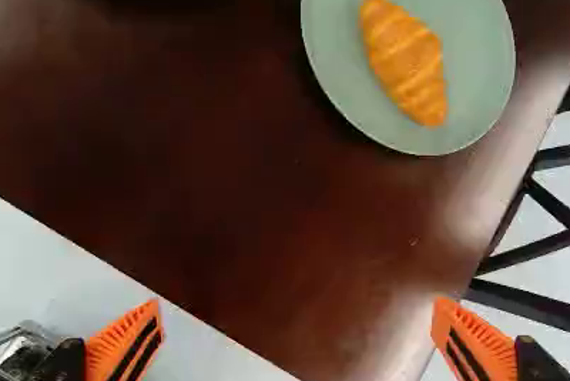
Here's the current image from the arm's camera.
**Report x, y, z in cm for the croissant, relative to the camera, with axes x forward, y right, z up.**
(32.3, 10.0, 17.0)

